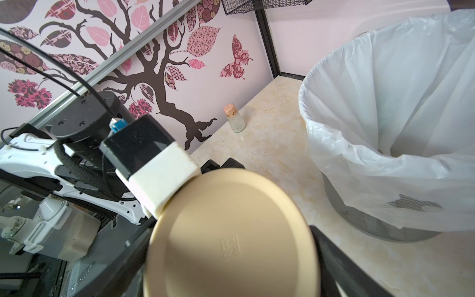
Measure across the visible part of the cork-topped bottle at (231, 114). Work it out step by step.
True size ≈ 12.3 cm
Edges: (226, 105), (241, 131)
Size in pixels = √((241 − 226)² + (131 − 105)²) = 30 px
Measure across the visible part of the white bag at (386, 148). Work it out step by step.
True size ≈ 36.2 cm
Edges: (386, 26), (386, 238)
Size in pixels = 238 − 26 = 212 px
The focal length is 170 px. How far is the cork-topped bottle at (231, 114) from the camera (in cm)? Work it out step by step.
Depth = focal length × true size ÷ size in pixels = 170 × 12.3 ÷ 30 = 69.7 cm
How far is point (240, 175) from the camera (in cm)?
9.7
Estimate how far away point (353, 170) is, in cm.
18.4
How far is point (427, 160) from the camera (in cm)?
14.1
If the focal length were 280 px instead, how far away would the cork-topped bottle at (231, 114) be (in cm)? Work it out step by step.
Depth = focal length × true size ÷ size in pixels = 280 × 12.3 ÷ 30 = 114.8 cm
